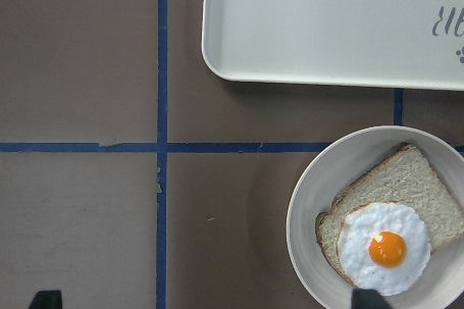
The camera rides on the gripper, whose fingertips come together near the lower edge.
Left or right of the claw is the bread? Answer: Right.
What distance along the pointing axis separates the jaws from the bread? Answer in inches. Answer: About 12.0 inches.
